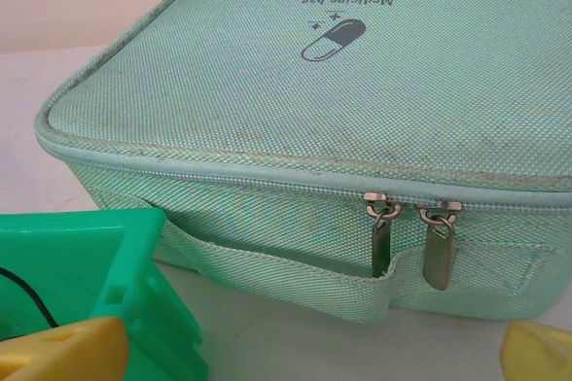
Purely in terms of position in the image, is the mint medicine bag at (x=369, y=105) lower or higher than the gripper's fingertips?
higher
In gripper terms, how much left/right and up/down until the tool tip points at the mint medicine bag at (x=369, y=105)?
right: 2.1 centimetres and up: 3.9 centimetres
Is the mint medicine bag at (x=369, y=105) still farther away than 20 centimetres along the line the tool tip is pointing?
no
